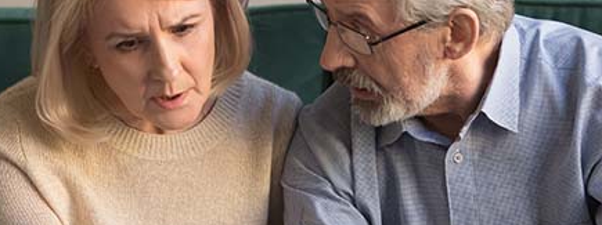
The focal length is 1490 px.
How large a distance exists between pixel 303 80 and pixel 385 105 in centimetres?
41

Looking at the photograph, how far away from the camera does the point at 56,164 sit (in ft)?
6.08

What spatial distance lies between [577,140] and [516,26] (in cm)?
20

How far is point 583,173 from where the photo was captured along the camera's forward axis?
70.2 inches

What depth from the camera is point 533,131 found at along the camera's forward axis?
182cm

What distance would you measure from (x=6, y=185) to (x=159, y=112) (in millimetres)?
214

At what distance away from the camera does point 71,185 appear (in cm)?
186

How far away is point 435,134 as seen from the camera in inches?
73.3

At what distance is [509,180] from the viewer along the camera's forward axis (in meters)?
1.83

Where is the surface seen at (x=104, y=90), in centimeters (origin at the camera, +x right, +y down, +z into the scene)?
(-25, -3, 190)

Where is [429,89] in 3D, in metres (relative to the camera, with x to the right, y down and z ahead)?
(0.15, -0.03, 1.79)

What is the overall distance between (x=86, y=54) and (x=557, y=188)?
23.5 inches

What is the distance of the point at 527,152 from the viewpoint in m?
1.82

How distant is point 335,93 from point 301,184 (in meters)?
0.13

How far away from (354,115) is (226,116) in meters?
0.17

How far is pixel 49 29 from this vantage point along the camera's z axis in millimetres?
1771

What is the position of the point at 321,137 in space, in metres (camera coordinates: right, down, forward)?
(0.03, 0.03, 1.89)

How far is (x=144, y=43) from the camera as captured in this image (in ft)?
5.74
